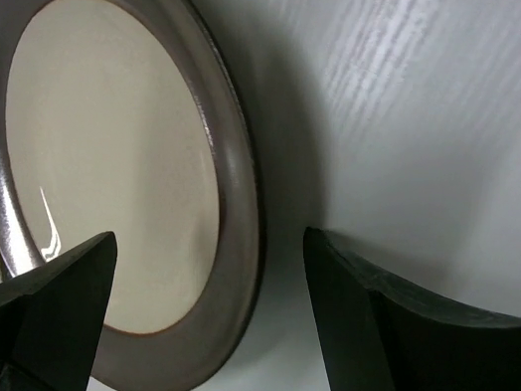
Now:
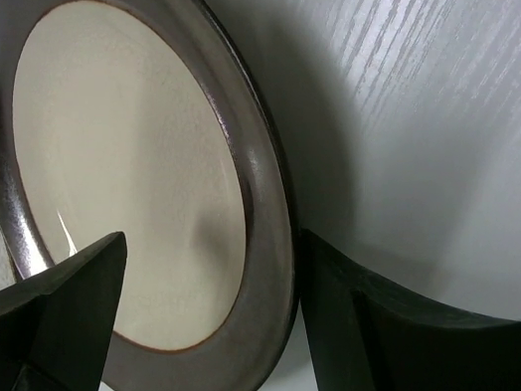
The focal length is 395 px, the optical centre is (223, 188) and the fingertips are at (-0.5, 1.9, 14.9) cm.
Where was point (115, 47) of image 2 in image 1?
[109, 41]
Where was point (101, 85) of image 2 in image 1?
[92, 77]
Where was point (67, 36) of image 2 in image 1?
[61, 29]
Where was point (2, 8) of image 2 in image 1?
[0, 1]
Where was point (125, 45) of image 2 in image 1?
[118, 39]
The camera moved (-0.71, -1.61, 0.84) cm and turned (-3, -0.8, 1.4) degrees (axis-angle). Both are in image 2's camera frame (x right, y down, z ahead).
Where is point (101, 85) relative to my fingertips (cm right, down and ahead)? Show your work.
Match in image 1: (92, 77)
Lens distortion: small
Corrected for the turn = (92, 77) rotated by (3, 0.8, -1.4) degrees = (93, 58)
Shift in y = 58 - 85 = -27 px
Pixels from centre = 58 - 188 = -130 px
Depth = (focal length * move down - pixels from centre * move ahead) / shift = (395 * (-1.61) - (-130) * 0.84) / (-27) = (-635.95 - (-109.2)) / (-27) = -526.75 / (-27) = 19.5 cm
Right of the camera = (x - centre x) * depth / focal length = (101 - 223) * 19.5 / 395 = -6.0 cm
Down from the camera = (y - centre y) * depth / focal length = (85 - 188) * 19.5 / 395 = -5.1 cm
From the fingertips = (right, down, depth) - fingertips = (-6.0, -5.1, 19.5) - (-0.5, 1.9, 14.9) = (-5.5, -7.0, 4.6) cm
Between the fingers? no
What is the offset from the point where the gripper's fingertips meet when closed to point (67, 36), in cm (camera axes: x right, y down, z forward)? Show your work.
Match in image 1: (61, 29)
Lens distortion: small
Corrected for the turn = (61, 29) rotated by (3, 0.8, -1.4) degrees = (60, 9)
Shift in y = 9 - 36 = -27 px
Pixels from centre = 9 - 188 = -179 px
Depth = (focal length * move down - pixels from centre * move ahead) / shift = (395 * (-1.61) - (-179) * 0.84) / (-27) = (-635.95 - (-150.36)) / (-27) = -485.59 / (-27) = 18.0 cm
Right of the camera = (x - centre x) * depth / focal length = (67 - 223) * 18.0 / 395 = -7.1 cm
Down from the camera = (y - centre y) * depth / focal length = (36 - 188) * 18.0 / 395 = -6.9 cm
From the fingertips = (right, down, depth) - fingertips = (-7.1, -6.9, 18.0) - (-0.5, 1.9, 14.9) = (-6.6, -8.8, 3.1) cm
Between the fingers? no
